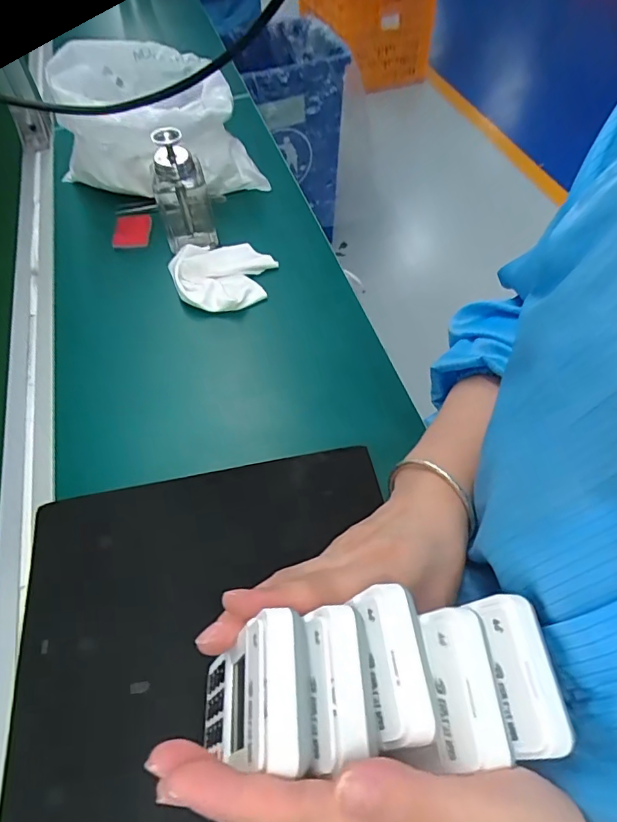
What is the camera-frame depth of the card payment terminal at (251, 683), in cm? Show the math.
Edge pixels: (266, 609), (266, 773)
True size across the line of sight ≈ 7.4 cm
Size in pixels = 773 - 609 = 164 px
Focal length ≈ 500 px
Depth = focal length * true size / size in pixels = 500 * 7.4 / 164 = 22.6 cm
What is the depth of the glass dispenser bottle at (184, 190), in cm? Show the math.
Edge pixels: (164, 127), (194, 245)
True size across the line of sight ≈ 12.8 cm
Size in pixels = sqrt((194 - 164)^2 + (245 - 127)^2) = 122 px
Depth = focal length * true size / size in pixels = 500 * 12.8 / 122 = 52.5 cm
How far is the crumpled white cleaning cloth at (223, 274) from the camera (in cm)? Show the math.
Edge pixels: (168, 269), (278, 266)
True size across the line of sight ≈ 11.4 cm
Size in pixels = sqrt((278 - 168)^2 + (269 - 266)^2) = 110 px
Depth = focal length * true size / size in pixels = 500 * 11.4 / 110 = 51.8 cm
